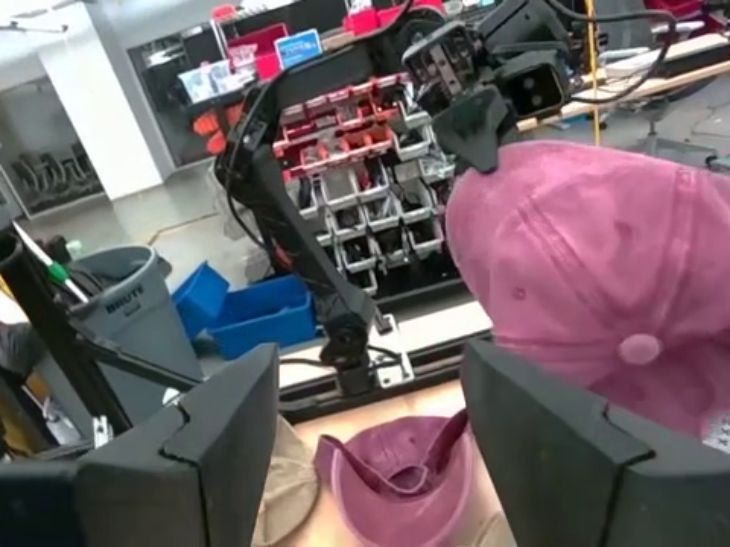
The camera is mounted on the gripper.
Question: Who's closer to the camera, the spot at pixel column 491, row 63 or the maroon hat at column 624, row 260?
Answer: The maroon hat at column 624, row 260

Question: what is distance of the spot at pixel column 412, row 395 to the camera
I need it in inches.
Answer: Roughly 28.4 in

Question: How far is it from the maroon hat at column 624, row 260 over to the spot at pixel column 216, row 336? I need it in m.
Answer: Roughly 2.315 m

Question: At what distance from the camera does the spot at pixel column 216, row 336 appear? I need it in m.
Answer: Roughly 2.383 m

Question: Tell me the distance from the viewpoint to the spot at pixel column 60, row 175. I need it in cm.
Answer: Roughly 503.0 cm

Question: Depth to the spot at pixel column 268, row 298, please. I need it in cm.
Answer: Roughly 261.8 cm

